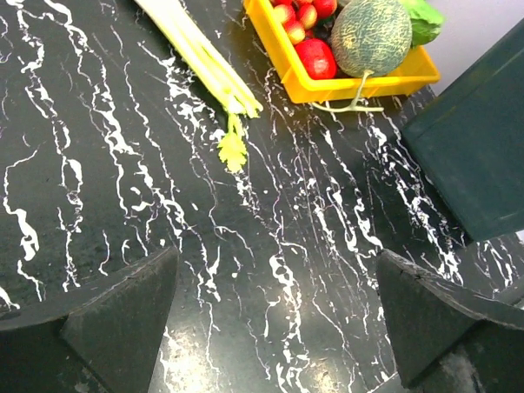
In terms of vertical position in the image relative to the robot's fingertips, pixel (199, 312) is further down.
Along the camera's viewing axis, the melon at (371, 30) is 0.472m out.
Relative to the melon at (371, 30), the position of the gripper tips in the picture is lower.
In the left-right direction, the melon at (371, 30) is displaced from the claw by 0.129m to the right.
